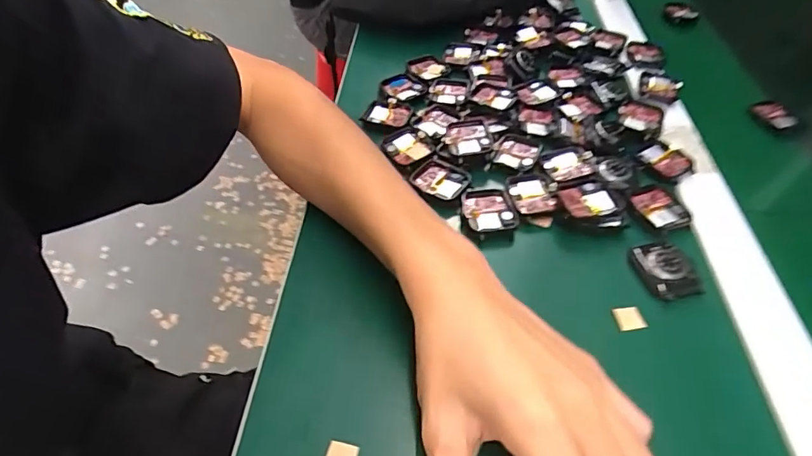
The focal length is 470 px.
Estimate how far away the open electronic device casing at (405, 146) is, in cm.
41.2
